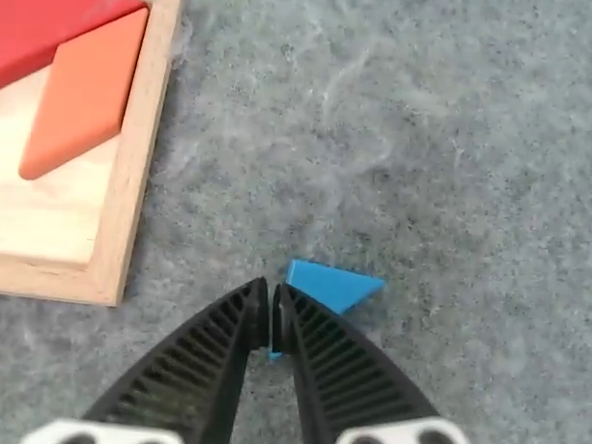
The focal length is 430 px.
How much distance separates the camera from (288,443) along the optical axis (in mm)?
142

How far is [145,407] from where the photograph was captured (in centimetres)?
8.1

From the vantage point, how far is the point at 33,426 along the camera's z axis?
0.428ft

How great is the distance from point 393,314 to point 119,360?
0.10 meters

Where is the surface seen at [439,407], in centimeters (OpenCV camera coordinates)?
(5.2, 6.7, 15.7)

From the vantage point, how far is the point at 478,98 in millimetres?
197

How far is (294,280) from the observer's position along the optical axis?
14.9cm

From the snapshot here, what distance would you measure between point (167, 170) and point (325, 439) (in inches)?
4.47

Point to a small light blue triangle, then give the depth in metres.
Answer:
(337, 283), 0.151 metres

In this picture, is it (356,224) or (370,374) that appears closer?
(370,374)

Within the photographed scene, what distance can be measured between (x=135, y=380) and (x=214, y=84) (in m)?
0.12

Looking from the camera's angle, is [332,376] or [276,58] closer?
[332,376]

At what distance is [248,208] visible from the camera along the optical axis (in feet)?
0.53

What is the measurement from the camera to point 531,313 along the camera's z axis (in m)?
0.17

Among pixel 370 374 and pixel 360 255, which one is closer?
pixel 370 374

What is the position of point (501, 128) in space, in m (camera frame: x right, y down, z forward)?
(0.092, -0.042, 0.195)

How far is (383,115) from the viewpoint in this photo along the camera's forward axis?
0.605 feet

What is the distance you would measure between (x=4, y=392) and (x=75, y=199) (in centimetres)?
6.2
